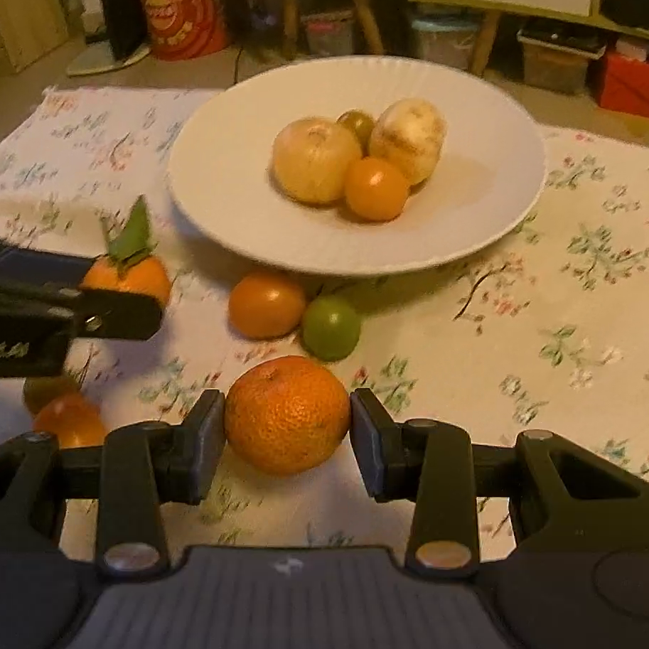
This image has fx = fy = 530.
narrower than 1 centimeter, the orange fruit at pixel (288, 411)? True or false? false
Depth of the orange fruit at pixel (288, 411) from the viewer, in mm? Roughly 131 millimeters.
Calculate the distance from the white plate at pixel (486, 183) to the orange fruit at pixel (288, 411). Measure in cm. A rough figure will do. Just about 19 centimeters.
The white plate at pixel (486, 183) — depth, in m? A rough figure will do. Roughly 0.27 meters.
